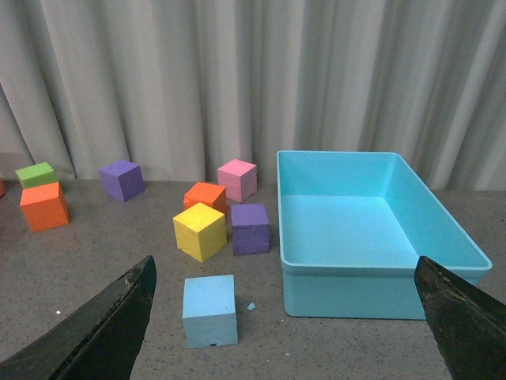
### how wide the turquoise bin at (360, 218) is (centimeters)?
28.0 cm

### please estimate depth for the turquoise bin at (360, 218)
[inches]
23.6 in

